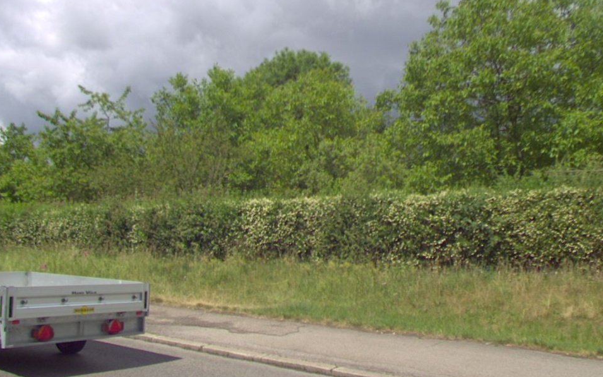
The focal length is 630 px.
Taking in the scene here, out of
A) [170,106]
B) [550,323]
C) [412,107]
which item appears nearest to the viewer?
[550,323]

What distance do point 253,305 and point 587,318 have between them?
19.4 ft

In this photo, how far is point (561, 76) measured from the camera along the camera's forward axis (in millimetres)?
17149

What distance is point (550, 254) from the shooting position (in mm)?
11508

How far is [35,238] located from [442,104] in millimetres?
14275

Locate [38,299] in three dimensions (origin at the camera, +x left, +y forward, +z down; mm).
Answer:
(3270, 7555, 1330)

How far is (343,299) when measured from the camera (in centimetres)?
1221

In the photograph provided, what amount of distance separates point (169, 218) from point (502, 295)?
931 cm

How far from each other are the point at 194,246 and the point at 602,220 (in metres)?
9.40

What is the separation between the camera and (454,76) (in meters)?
18.4

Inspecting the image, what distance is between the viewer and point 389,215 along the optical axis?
43.0ft

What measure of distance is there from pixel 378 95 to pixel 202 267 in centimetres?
722

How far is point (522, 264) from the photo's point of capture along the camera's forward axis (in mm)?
11686

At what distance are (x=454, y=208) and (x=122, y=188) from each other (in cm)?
1274

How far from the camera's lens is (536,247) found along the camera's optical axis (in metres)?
11.6

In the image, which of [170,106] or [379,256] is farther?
[170,106]

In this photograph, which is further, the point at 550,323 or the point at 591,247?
the point at 591,247

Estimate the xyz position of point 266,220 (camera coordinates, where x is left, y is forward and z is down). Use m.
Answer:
(0.88, 15.24, 0.75)

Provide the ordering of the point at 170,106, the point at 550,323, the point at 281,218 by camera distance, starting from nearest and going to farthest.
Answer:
the point at 550,323, the point at 281,218, the point at 170,106

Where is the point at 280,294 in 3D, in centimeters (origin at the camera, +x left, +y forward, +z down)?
(46, 1316, 217)

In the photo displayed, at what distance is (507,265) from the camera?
38.6 ft

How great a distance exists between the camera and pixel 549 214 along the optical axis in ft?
37.7
